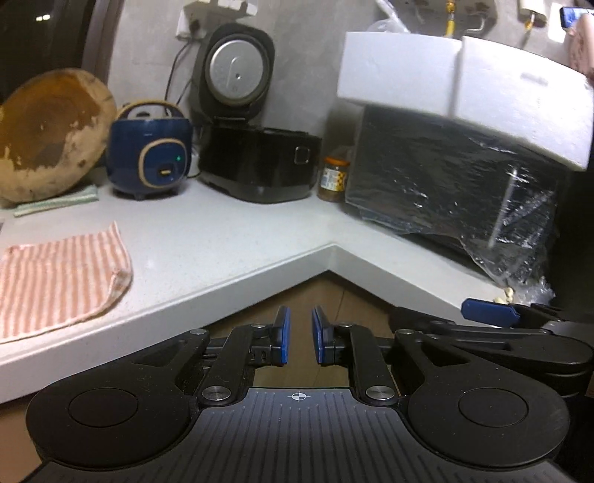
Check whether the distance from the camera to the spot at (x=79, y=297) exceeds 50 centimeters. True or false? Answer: False
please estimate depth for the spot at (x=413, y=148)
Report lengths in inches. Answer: 20.0 inches
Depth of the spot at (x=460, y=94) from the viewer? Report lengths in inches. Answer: 14.7 inches
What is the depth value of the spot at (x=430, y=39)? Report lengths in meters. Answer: 0.384 meters
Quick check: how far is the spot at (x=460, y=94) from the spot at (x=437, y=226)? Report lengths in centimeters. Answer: 26.7 centimeters
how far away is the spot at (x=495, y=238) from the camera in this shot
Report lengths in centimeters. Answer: 42.1 centimeters
